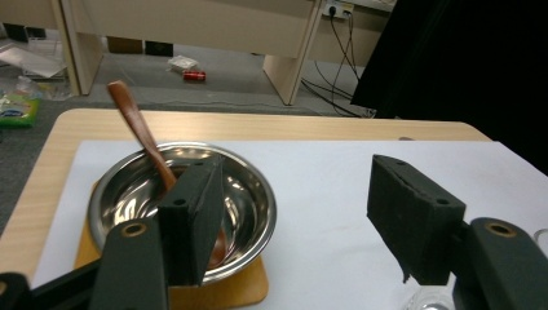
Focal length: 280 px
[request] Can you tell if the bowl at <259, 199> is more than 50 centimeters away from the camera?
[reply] no
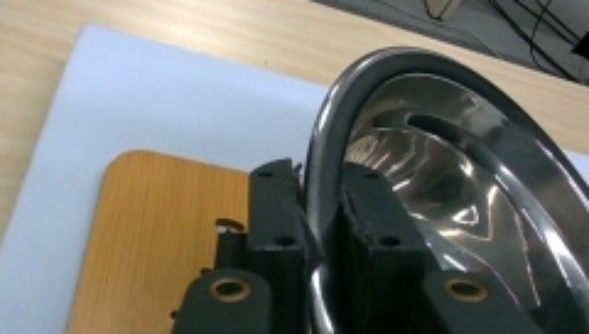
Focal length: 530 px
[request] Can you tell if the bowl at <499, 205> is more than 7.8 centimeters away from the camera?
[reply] yes
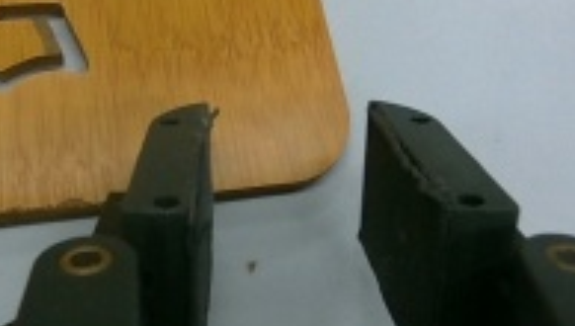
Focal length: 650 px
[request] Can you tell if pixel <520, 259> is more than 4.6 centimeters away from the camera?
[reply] yes
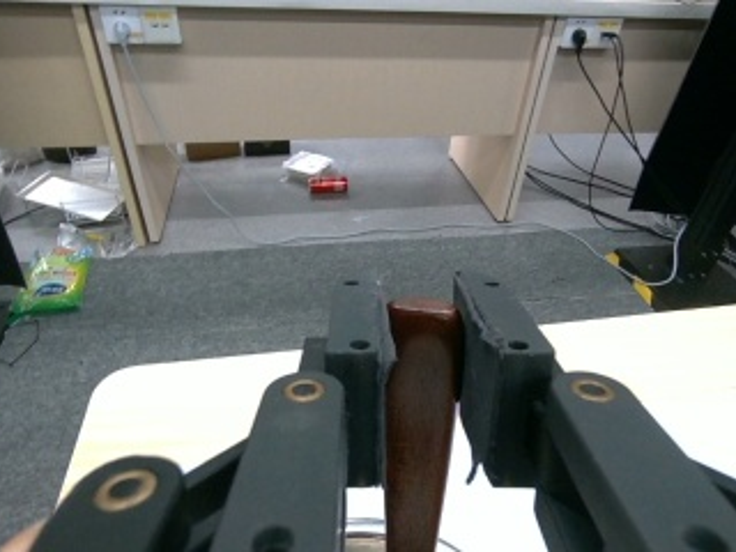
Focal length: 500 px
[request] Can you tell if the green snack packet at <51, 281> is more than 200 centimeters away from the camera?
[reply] no
